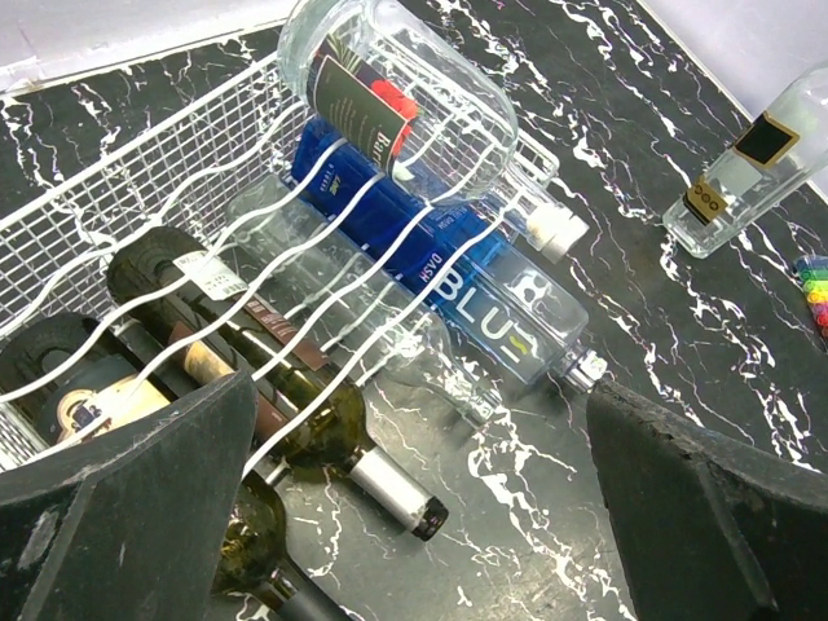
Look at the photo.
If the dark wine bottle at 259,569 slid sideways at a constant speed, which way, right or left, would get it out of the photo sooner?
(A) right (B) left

B

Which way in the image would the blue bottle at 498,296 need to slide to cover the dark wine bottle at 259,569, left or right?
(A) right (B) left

B

